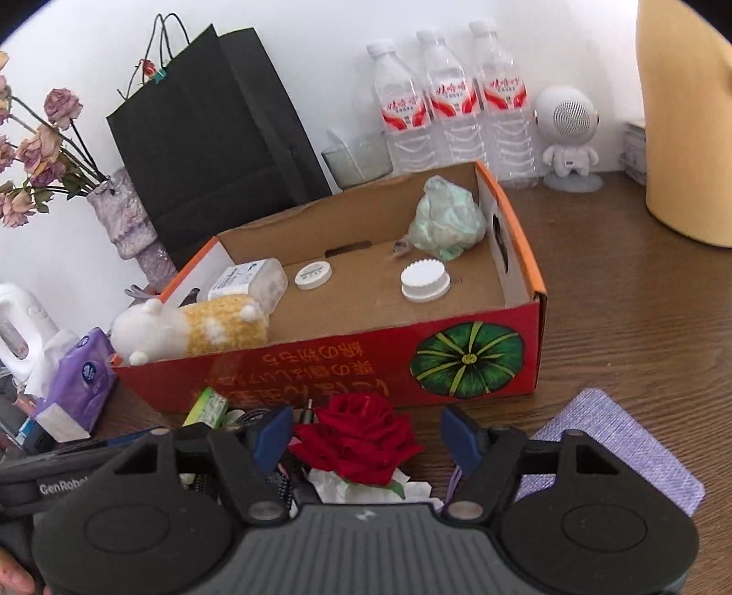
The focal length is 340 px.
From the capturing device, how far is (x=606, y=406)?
142 millimetres

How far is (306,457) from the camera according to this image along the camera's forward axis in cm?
14.2

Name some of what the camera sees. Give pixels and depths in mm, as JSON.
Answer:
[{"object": "lilac woven cloth", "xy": [627, 449], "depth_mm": 122}]

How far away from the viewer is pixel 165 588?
1.26 inches

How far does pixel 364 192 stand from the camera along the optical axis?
328 millimetres

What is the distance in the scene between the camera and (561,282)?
0.23m

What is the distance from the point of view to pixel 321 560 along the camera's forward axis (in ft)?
0.14

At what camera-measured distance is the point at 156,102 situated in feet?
1.00

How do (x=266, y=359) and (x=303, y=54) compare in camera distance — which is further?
(x=303, y=54)

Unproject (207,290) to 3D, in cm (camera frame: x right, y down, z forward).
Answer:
(-18.6, -4.5, 36.5)

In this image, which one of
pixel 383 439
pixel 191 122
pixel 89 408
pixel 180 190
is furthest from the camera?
pixel 180 190

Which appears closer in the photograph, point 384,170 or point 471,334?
point 471,334

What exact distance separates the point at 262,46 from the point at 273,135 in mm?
152

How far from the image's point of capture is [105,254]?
632mm

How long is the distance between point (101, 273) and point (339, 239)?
72.4cm

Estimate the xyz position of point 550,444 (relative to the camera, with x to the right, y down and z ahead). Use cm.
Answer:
(5.0, 3.1, 8.0)

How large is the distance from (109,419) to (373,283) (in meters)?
0.34

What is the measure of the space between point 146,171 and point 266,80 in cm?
21.4
